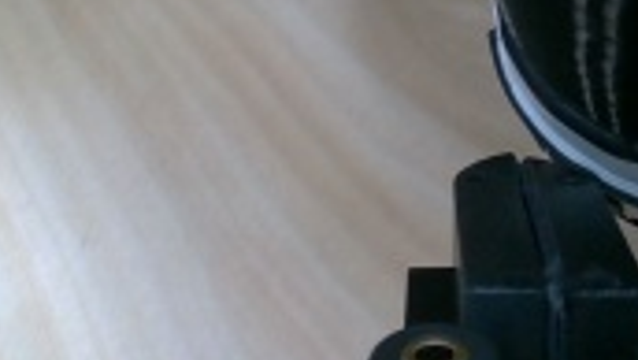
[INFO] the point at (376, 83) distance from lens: 234 millimeters.
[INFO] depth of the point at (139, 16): 255 millimeters.
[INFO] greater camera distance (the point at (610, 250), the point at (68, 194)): The point at (68, 194).
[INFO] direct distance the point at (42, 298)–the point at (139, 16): 87 millimeters.
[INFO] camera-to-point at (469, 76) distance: 231 millimeters.
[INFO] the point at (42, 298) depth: 229 millimeters.
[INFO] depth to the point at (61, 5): 260 millimeters.
